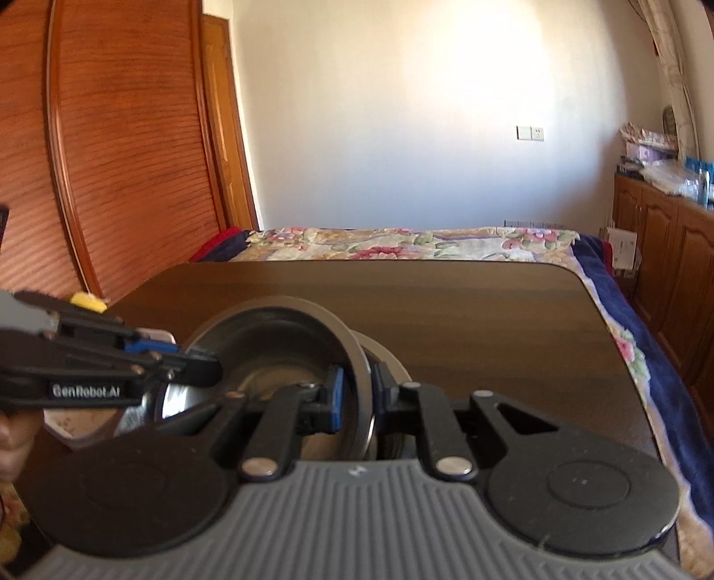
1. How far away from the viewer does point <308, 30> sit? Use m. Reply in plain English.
Point <308, 30> lies at roughly 1.64 meters from the camera.
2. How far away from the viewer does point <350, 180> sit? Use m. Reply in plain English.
Point <350, 180> lies at roughly 2.07 meters from the camera.
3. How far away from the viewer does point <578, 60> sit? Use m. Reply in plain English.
Point <578, 60> lies at roughly 1.24 meters from the camera.
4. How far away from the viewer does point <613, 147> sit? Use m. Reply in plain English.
Point <613, 147> lies at roughly 1.40 meters from the camera.
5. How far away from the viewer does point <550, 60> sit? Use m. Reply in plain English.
Point <550, 60> lies at roughly 1.32 meters from the camera.
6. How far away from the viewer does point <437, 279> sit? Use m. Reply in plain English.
Point <437, 279> lies at roughly 0.37 meters from the camera.
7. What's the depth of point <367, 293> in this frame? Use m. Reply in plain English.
The distance from the camera to point <367, 293> is 0.36 meters.
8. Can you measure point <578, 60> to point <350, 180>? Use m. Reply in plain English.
From point <578, 60> to point <350, 180> it is 1.70 meters.
